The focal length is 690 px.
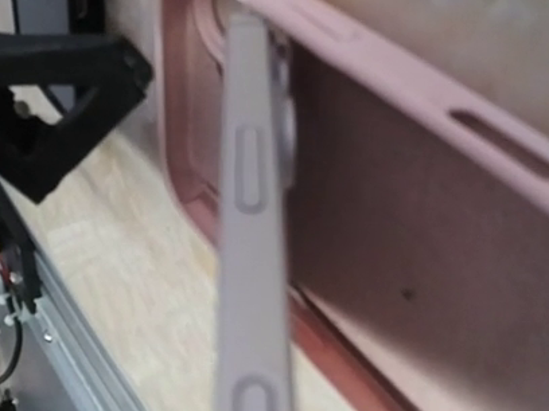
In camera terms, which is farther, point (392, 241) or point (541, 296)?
point (392, 241)

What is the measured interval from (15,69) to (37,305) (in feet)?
1.074

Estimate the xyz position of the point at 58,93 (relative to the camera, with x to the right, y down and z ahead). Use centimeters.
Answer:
(-8.0, -4.2, 24.5)

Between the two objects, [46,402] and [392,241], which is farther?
[46,402]

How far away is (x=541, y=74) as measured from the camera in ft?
0.306

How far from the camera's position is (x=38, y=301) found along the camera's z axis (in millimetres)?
464

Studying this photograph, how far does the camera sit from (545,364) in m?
0.101

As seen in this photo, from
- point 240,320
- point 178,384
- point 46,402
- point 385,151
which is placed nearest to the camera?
point 240,320

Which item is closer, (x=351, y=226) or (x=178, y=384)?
(x=351, y=226)

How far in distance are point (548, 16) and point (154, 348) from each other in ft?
0.751

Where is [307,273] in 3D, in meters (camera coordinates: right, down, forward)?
(0.007, 0.015, 0.149)

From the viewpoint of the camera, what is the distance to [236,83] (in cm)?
10.4

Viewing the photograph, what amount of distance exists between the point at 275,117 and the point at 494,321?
48 mm

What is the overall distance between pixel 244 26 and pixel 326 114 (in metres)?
0.024

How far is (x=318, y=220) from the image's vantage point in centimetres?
14.1

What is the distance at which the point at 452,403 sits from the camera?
122 mm

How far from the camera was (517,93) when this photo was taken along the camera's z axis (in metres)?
0.098

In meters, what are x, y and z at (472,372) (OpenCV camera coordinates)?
(0.034, 0.029, 0.115)

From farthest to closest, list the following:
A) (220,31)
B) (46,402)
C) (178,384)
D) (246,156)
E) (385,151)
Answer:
1. (46,402)
2. (178,384)
3. (220,31)
4. (385,151)
5. (246,156)

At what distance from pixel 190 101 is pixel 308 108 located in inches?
2.04

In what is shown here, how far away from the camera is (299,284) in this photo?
15.2 cm

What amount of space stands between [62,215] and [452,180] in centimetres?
27.8

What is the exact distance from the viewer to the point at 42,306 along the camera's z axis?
0.459 meters
